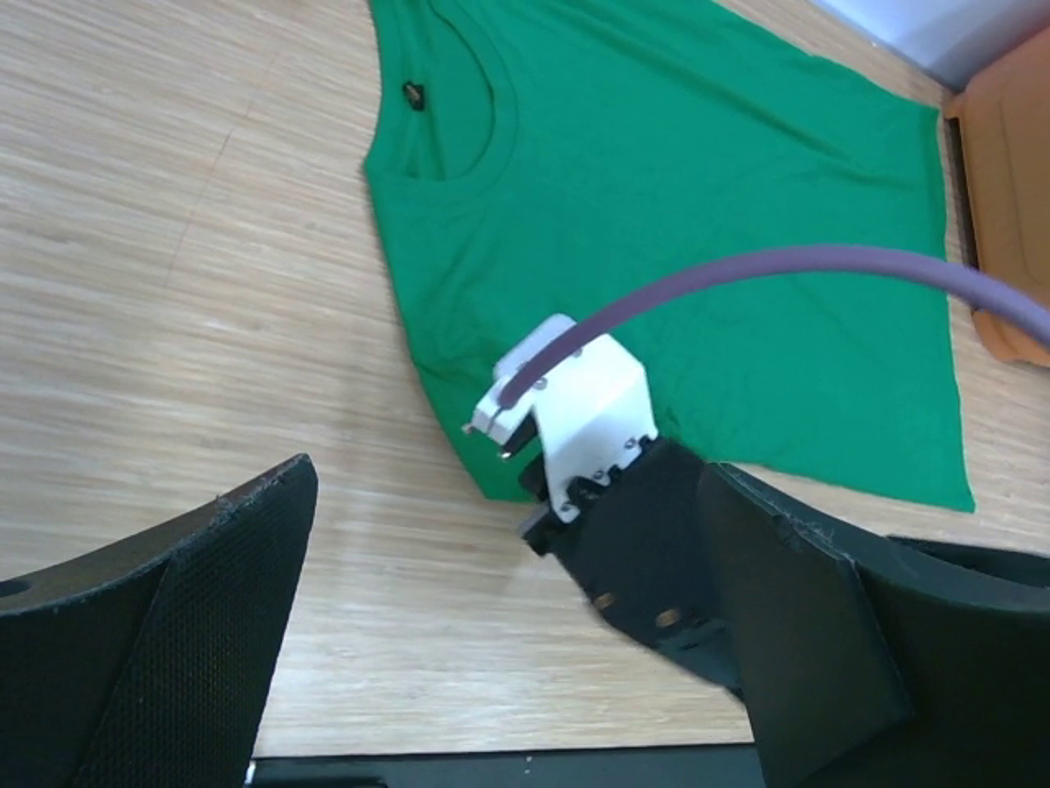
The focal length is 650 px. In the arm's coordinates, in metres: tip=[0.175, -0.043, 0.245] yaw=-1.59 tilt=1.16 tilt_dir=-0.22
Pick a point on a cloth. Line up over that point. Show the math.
Cloth: at (570, 151)
Going straight down, the gripper lands at: (330, 520)
Offset right in the picture ~ 0.152 m
Offset up in the picture ~ 0.272 m
Picture right, in the arm's axes = (cos(yaw), sin(yaw)) = (cos(-1.59), sin(-1.59)) = (-0.019, -1.000)
Picture up, in the arm's axes = (-sin(yaw), cos(yaw)) = (1.000, -0.019)
Move = offset right * picture right + offset up * picture up = 0.152 * (-0.019, -1.000) + 0.272 * (1.000, -0.019) = (0.269, -0.157) m
Target = tip + move = (0.175, -0.043) + (0.269, -0.157) = (0.444, -0.200) m
Distance to move = sqrt(0.269**2 + (-0.157)**2) = 0.311 m
Lined up already (within 0.02 m)? 0.311 >= 0.02, so no
